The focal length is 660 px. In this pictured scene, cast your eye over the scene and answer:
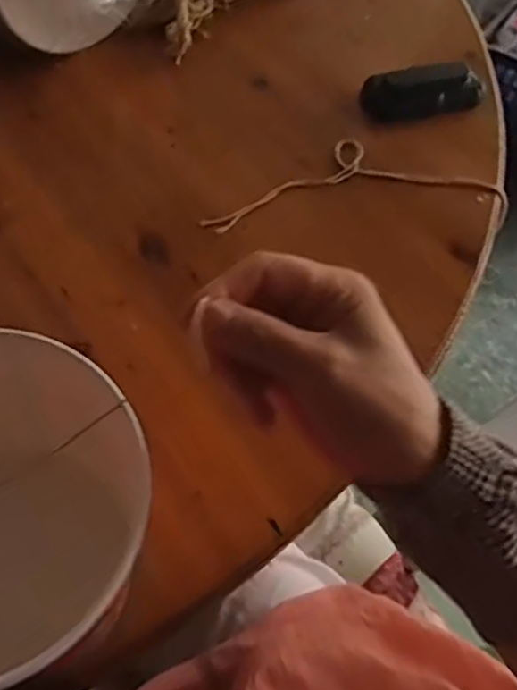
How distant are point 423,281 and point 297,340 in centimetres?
29.8

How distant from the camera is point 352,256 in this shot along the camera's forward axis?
53.9 centimetres

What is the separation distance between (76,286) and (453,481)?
0.325m

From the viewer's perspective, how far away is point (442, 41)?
694 millimetres

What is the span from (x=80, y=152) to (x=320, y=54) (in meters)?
0.276

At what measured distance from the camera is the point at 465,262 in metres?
0.544

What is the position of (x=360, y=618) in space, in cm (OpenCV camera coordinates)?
(7.6, 20.9, 53.2)

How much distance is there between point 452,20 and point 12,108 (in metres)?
0.468

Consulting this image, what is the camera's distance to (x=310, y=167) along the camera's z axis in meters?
0.581

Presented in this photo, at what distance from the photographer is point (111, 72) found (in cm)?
63.1

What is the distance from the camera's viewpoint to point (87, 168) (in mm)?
564

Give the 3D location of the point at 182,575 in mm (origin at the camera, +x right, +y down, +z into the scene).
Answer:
(-46, 136, 396)

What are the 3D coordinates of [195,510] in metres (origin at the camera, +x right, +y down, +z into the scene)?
(-0.041, 0.104, 0.418)

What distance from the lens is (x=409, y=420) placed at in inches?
10.91

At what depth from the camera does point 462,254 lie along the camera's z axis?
54.8 cm

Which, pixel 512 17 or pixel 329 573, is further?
pixel 512 17

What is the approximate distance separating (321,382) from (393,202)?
1.101 feet

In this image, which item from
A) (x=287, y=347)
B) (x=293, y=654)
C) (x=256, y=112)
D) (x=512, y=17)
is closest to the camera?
(x=287, y=347)

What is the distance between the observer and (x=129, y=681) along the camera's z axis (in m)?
0.592

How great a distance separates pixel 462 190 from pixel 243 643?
1.356 feet

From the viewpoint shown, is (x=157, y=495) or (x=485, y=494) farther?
(x=157, y=495)

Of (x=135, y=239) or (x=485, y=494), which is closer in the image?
(x=485, y=494)

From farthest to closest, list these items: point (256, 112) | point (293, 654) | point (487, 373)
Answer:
point (487, 373), point (256, 112), point (293, 654)
